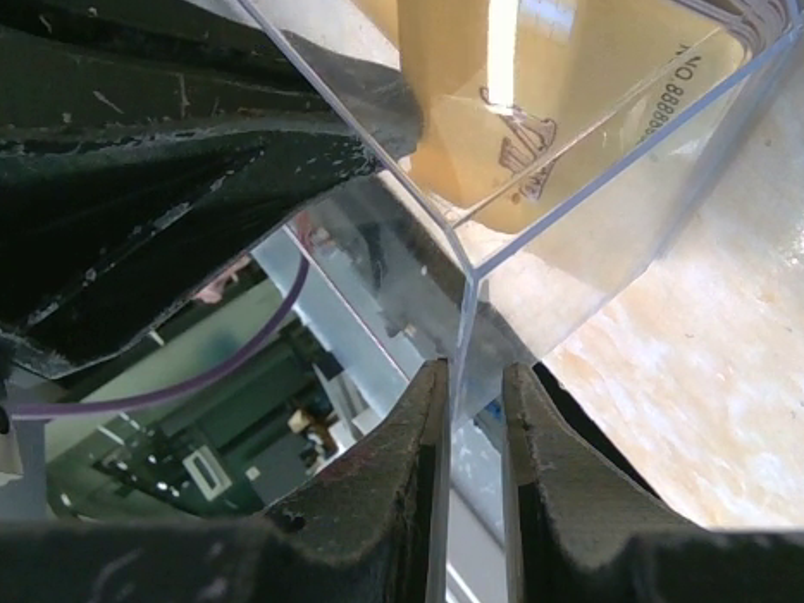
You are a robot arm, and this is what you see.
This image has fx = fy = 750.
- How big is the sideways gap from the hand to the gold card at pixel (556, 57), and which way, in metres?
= right by 0.014
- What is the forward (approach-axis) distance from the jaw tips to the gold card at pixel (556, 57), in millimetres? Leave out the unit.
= 30
